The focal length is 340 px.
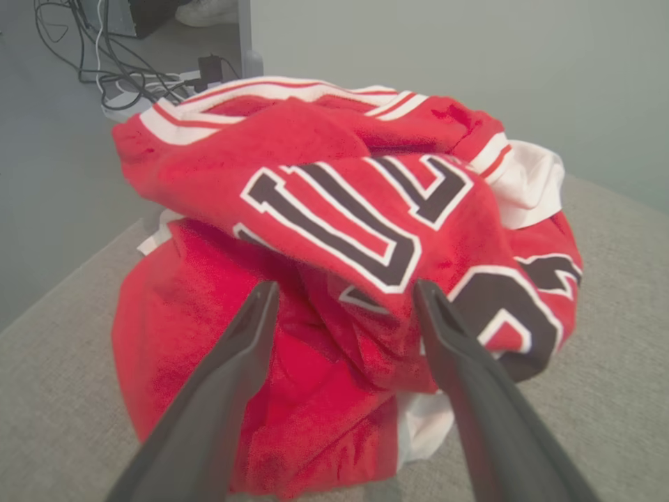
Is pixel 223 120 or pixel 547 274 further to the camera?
pixel 223 120

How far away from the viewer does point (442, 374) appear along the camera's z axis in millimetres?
78

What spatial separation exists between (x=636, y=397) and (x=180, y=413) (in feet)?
0.676

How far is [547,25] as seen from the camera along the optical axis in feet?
1.460

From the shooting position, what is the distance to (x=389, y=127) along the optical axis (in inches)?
5.86

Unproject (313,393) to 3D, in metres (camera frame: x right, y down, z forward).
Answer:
(-0.007, 0.048, 0.113)

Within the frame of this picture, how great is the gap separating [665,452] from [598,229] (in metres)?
0.161

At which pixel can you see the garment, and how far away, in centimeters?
(352, 231), 10.2 centimeters

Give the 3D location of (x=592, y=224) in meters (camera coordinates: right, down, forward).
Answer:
(0.197, -0.021, 0.250)

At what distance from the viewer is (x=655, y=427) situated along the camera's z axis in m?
0.146

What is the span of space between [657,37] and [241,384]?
1.995ft

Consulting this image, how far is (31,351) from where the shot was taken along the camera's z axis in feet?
0.514

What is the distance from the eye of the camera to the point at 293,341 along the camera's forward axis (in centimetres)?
12.4

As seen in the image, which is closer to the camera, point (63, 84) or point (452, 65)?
point (452, 65)

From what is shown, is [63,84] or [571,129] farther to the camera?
[63,84]

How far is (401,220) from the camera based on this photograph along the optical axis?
0.349 ft

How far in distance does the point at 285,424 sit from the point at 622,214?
312 millimetres

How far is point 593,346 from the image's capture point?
17.3 centimetres

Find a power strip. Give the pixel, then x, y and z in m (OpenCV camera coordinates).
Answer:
(124, 100), at (-0.580, -0.415, 0.976)
